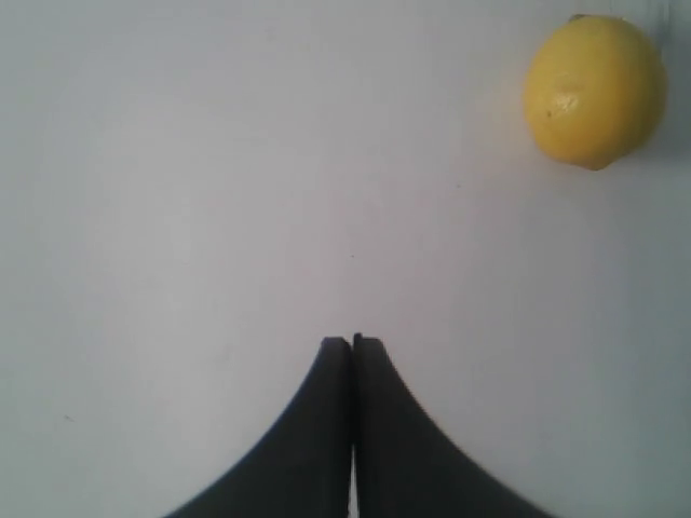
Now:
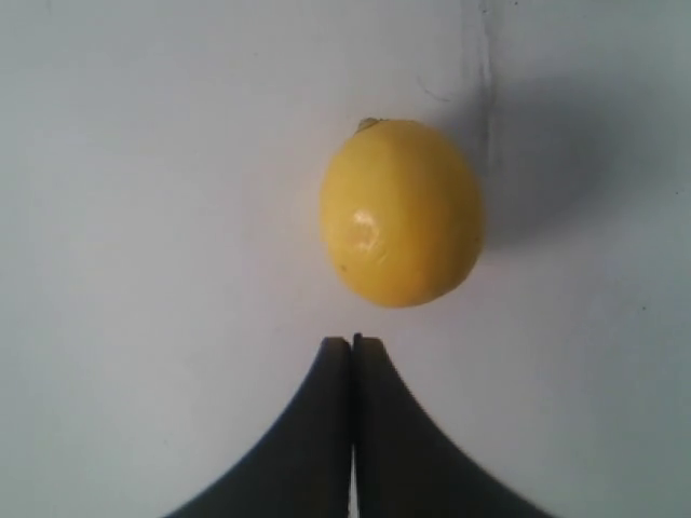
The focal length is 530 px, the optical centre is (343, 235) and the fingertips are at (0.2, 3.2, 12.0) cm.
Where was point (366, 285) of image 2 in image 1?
[565, 134]
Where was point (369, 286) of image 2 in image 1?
[569, 133]
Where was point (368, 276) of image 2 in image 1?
[572, 123]
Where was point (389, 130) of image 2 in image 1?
[601, 18]
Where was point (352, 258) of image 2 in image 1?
[559, 107]
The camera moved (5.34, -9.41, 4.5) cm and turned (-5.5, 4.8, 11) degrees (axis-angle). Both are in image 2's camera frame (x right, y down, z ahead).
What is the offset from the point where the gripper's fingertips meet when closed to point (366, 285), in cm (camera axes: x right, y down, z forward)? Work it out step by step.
Match in image 1: (565, 134)
Lens distortion: small
With the camera's turn undone = (565, 134) rotated by (5.5, -4.8, -11) degrees = (492, 48)
Disparity in y = 48 − 285 = -237 px
Pixels from centre = 48 − 235 = -187 px
Depth = (focal length × move down − pixels from centre × move ahead) ÷ disparity = (530 × (-9.41) − (-187) × 4.5) ÷ (-237) = (-4987.3 − (-841.5)) ÷ (-237) = -4145.8 ÷ (-237) = 17.5 cm
Right of the camera = (x − centre x) × depth ÷ focal length = (366 − 343) × 17.5 ÷ 530 = 0.8 cm
Down from the camera = (y − centre y) × depth ÷ focal length = (285 − 235) × 17.5 ÷ 530 = 1.7 cm
From the fingertips = (right, down, depth) − fingertips = (0.8, 1.7, 17.5) − (0.2, 3.2, 12.0) = (0.6, -1.5, 5.5) cm
Between the fingers? no
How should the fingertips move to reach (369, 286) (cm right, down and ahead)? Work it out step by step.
Match in image 1: (569, 133)
Lens distortion: small
With the camera's turn undone = (569, 133) rotated by (5.5, -4.8, -11) degrees = (496, 46)
Disparity in y = 46 − 286 = -240 px
Pixels from centre = 46 − 235 = -189 px
Depth = (focal length × move down − pixels from centre × move ahead) ÷ disparity = (530 × (-9.41) − (-189) × 4.5) ÷ (-240) = (-4987.3 − (-850.5)) ÷ (-240) = -4136.8 ÷ (-240) = 17.2 cm
Right of the camera = (x − centre x) × depth ÷ focal length = (369 − 343) × 17.2 ÷ 530 = 0.8 cm
Down from the camera = (y − centre y) × depth ÷ focal length = (286 − 235) × 17.2 ÷ 530 = 1.7 cm
From the fingertips = (right, down, depth) − fingertips = (0.8, 1.7, 17.2) − (0.2, 3.2, 12.0) = (0.6, -1.5, 5.2) cm
Between the fingers? no
